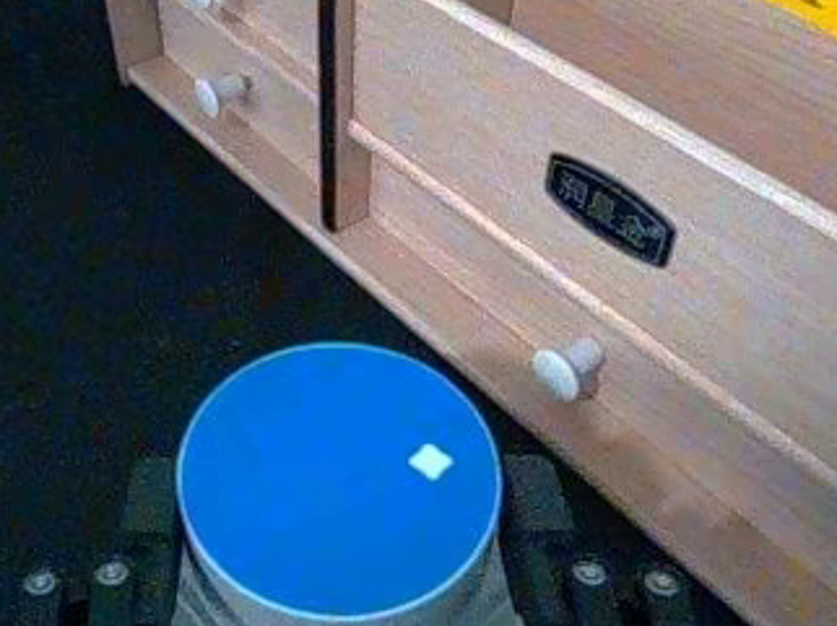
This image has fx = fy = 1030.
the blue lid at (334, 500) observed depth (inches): 5.8
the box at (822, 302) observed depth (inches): 6.5
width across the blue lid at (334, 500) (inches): 1.9
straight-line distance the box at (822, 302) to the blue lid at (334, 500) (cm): 8.6
